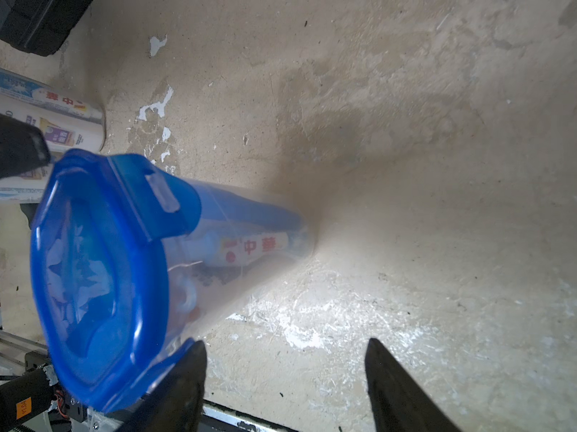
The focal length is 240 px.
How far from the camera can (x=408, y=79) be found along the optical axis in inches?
6.72

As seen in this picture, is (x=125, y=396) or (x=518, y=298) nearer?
(x=125, y=396)

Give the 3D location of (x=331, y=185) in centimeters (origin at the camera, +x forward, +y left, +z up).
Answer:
(19.7, -3.5, 2.3)

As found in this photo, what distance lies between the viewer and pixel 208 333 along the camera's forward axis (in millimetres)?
260

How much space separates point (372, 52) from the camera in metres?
0.180

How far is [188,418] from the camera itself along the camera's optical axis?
3.13 inches

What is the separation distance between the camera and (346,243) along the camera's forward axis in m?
0.194

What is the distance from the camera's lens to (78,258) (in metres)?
0.088

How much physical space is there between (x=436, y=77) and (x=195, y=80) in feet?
0.727

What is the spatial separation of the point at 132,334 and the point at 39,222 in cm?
6.9

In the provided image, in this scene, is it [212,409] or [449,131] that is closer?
[449,131]

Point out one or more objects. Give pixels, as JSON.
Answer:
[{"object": "blue clip lid", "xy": [97, 276]}, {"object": "white toothpaste tube", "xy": [254, 247]}, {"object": "blue toothbrush", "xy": [250, 213]}]

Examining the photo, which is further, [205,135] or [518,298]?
[205,135]

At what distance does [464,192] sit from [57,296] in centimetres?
22.0

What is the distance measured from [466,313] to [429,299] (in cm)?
2.2

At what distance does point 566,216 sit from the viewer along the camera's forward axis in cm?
14.0

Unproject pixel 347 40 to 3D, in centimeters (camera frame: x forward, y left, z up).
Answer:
(18.7, -4.5, 12.6)

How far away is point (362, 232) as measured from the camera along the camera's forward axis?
188 millimetres
